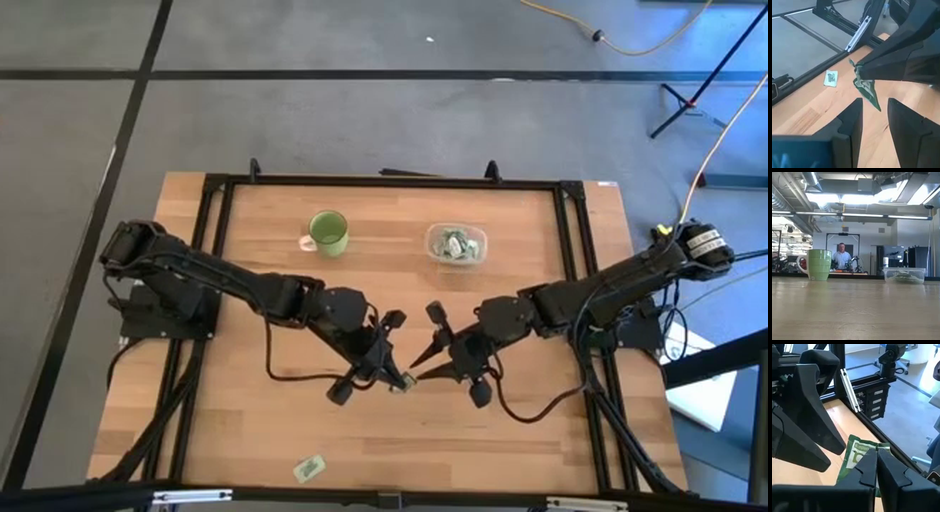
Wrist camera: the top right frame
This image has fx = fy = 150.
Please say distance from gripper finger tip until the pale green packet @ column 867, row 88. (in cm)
approx 2.0 centimetres

